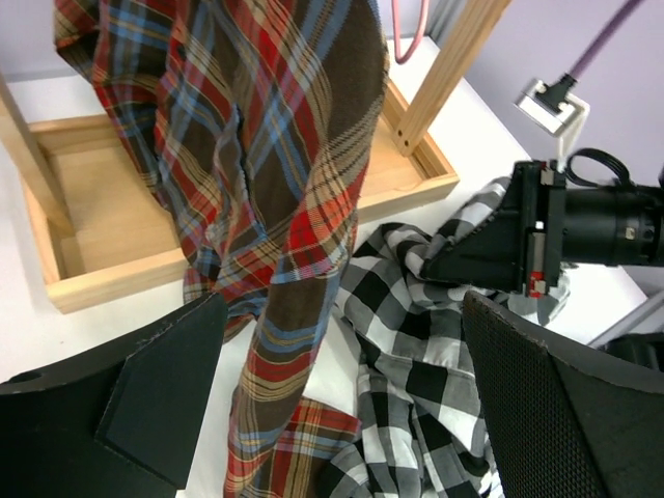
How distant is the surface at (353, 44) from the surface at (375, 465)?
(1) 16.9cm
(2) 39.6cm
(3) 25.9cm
2
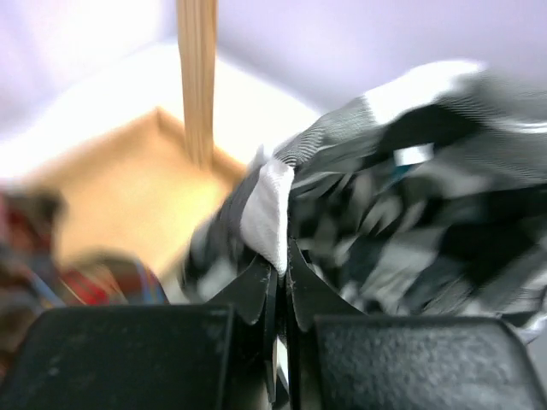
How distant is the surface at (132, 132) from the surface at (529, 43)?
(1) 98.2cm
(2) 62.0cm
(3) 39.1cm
2
